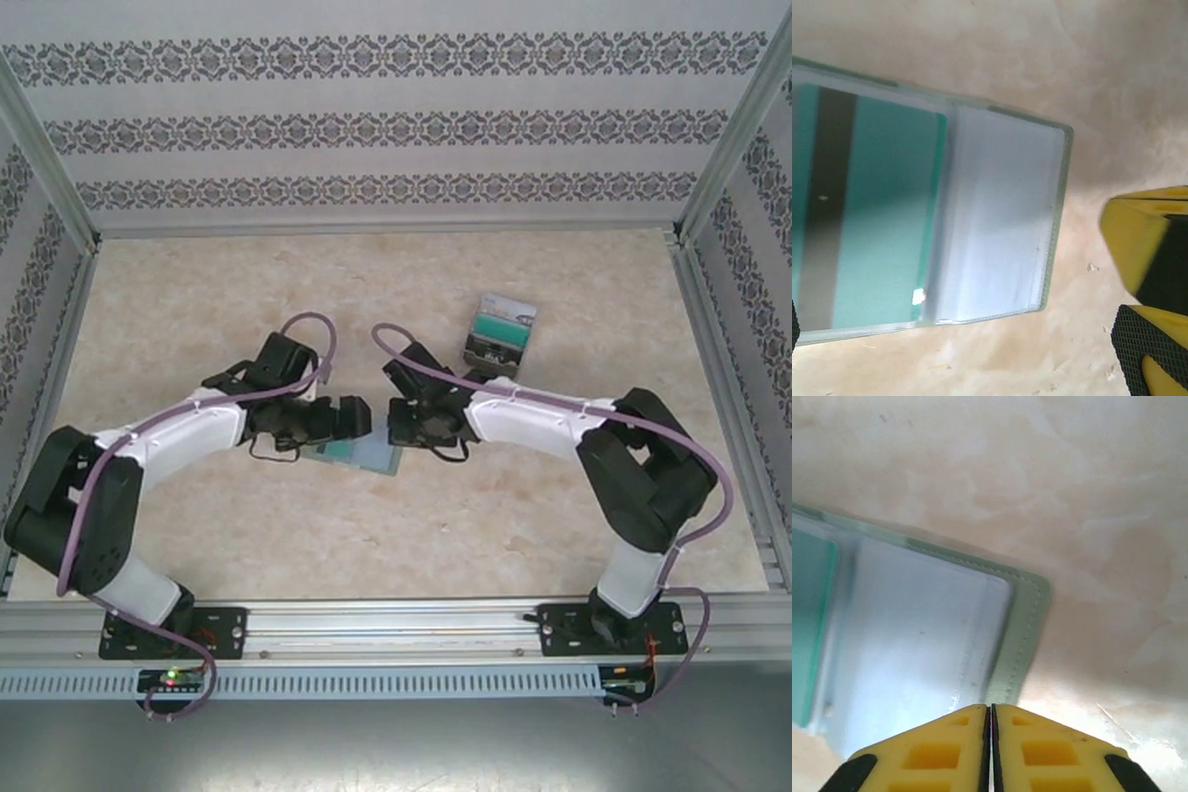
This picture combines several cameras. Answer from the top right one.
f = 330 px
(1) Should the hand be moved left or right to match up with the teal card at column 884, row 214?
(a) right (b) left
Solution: b
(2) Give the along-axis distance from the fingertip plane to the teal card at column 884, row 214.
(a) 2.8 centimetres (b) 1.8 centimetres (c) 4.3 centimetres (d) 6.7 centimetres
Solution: c
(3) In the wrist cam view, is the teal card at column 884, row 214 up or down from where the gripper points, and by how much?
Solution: up 1.1 centimetres
